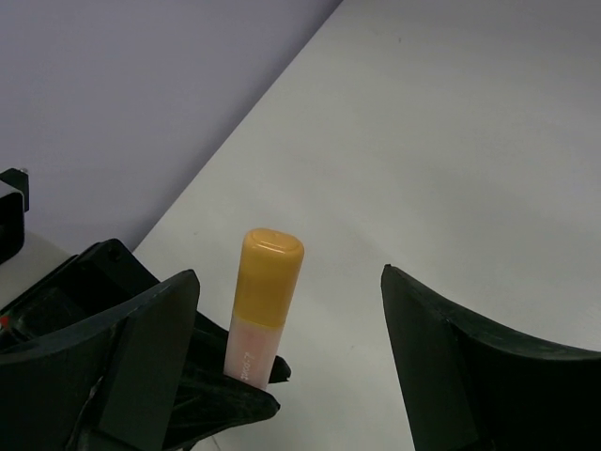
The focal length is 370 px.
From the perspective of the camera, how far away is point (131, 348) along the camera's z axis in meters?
0.091

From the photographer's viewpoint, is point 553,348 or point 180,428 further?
point 180,428

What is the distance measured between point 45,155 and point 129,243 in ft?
0.697

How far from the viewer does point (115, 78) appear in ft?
1.756

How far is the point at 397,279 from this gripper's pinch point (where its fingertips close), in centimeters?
4.4

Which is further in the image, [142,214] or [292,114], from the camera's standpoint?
[142,214]

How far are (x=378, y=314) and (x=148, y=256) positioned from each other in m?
0.429

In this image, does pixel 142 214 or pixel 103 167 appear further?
pixel 142 214

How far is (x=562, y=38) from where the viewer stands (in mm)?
408

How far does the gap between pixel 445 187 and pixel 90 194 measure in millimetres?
542

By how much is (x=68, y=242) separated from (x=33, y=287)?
0.525m

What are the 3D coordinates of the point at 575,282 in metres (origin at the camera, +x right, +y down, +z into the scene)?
(0.230, 0.046, 0.309)

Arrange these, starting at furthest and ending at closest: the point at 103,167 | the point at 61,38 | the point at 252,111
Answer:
the point at 252,111
the point at 103,167
the point at 61,38

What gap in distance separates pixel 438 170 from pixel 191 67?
0.417 meters

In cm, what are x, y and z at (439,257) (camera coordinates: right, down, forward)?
(14.0, 3.0, 37.7)

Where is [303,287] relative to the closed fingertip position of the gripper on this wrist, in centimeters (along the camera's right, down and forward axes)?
(0.7, 5.1, 29.8)

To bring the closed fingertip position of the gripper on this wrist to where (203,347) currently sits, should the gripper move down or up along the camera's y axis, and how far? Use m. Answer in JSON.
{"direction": "down", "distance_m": 0.040}

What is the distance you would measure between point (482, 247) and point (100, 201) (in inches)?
22.83

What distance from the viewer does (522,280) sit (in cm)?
33.0

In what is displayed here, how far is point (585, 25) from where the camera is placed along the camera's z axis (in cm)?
40.2

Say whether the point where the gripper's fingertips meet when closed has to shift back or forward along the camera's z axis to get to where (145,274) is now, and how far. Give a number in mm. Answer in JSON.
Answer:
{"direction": "forward", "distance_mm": 57}

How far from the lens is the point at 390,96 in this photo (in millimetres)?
504

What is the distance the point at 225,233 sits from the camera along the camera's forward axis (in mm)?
559

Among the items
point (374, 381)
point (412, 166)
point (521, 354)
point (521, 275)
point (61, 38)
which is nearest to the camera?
point (521, 354)

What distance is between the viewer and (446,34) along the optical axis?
19.65 inches

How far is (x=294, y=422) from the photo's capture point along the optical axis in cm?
38.4

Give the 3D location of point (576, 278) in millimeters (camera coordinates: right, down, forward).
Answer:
(232, 43, 310)
